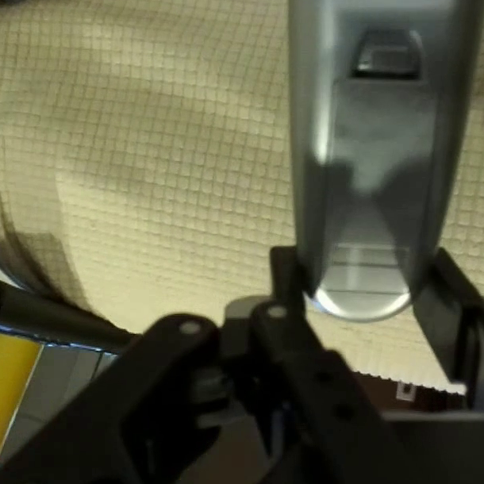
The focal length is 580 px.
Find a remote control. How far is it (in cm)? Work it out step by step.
Position in the image: (383, 124)
Edge pixels: (291, 127), (464, 127)
Span in pixels = 464 - 291 = 173 px
True span ≈ 3.7 cm
Depth = focal length * true span / span in pixels = 580 * 3.7 / 173 = 12.4 cm
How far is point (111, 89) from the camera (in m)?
0.312
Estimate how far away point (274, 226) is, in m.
0.288
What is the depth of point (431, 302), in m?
0.151
